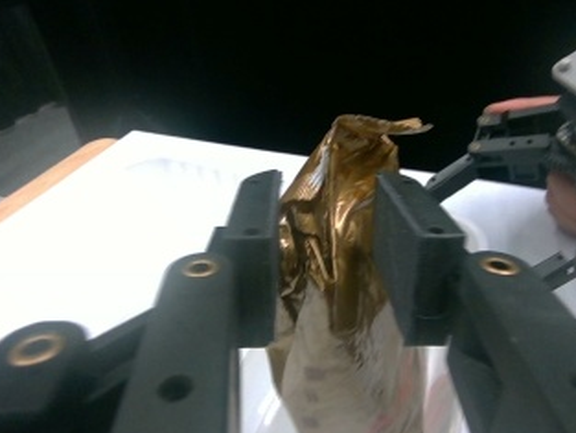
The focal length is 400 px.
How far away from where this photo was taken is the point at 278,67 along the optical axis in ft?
3.83

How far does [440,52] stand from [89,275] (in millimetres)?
922

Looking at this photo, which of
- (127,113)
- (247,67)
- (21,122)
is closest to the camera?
(247,67)

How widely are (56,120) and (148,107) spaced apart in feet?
3.84

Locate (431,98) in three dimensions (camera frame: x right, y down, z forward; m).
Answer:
(0.370, -0.303, 1.014)

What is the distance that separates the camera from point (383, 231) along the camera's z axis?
0.10 meters

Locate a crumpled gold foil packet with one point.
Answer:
[345, 198]

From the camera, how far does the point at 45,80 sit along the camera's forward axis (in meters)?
2.40

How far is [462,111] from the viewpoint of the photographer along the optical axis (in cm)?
99.7

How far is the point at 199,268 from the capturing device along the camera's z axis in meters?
0.08

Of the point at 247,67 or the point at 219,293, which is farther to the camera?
the point at 247,67

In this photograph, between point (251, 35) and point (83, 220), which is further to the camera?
point (251, 35)

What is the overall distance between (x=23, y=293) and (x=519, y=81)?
40.06 inches

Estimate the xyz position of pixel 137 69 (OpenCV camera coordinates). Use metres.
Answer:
(-0.542, -0.531, 1.454)

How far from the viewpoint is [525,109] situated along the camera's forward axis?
0.858 ft

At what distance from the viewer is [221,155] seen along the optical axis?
48.5cm

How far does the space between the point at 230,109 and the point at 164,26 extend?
1.069 ft

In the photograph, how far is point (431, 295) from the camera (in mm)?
86
